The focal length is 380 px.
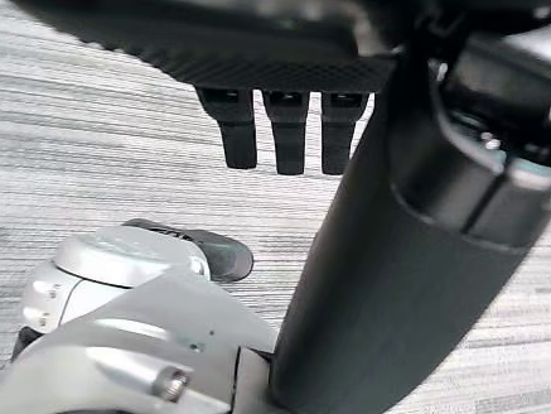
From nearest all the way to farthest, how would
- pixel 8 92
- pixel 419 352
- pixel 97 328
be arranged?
pixel 419 352 < pixel 97 328 < pixel 8 92

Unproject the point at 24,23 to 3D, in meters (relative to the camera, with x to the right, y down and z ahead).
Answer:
(-0.327, -0.242, 0.558)

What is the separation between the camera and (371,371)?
7.8cm

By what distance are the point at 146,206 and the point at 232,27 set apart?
0.546 meters

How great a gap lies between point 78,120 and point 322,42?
22.98 inches

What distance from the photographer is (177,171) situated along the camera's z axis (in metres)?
0.581

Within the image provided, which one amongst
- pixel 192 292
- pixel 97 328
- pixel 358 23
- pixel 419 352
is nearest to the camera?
pixel 358 23

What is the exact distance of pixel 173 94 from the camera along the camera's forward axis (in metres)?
0.588

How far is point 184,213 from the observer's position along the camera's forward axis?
0.579m

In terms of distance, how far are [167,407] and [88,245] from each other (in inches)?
8.16

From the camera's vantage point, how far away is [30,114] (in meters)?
0.555

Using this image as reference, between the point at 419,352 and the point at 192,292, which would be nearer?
the point at 419,352

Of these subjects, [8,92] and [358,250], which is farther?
[8,92]

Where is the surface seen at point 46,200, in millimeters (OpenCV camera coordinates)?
(-300, -8, 553)

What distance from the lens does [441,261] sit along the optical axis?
0.057 meters

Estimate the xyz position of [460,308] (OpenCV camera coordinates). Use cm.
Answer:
(3.3, 1.8, 6.4)

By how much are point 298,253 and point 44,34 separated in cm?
45.8

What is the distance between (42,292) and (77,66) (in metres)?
0.418

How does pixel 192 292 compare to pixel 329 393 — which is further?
pixel 192 292

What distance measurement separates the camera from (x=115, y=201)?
565 mm

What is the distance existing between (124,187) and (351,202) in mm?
550

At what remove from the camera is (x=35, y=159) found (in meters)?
0.553

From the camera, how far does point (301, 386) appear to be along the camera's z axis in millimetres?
92
